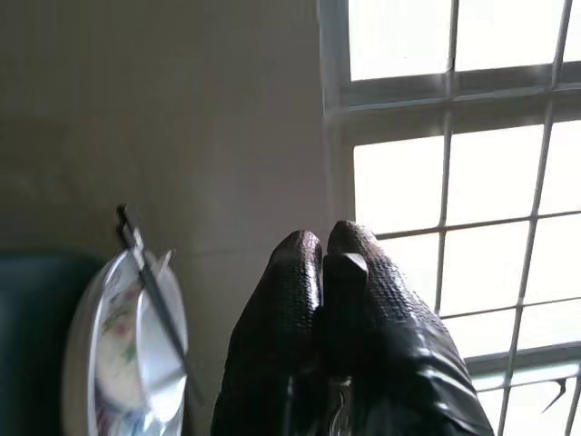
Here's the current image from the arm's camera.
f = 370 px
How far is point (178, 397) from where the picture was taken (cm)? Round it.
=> 39 centimeters
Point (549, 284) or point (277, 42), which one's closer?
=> Point (277, 42)
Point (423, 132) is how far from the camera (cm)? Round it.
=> 64 centimeters
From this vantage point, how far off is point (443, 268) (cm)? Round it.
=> 78 centimeters
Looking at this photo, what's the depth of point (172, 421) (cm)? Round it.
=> 39 centimeters
